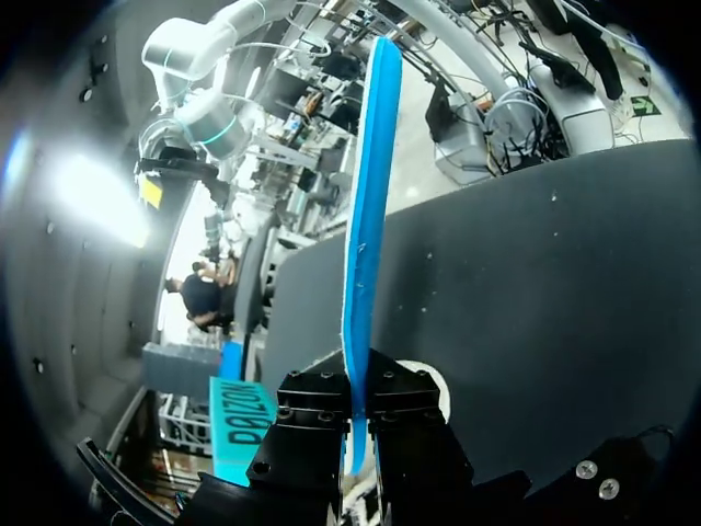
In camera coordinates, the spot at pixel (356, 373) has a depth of 8 centimetres.
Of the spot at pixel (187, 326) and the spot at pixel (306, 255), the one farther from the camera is the spot at pixel (187, 326).
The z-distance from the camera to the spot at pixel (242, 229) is 440 centimetres.
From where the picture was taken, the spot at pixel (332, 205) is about 235 centimetres away.
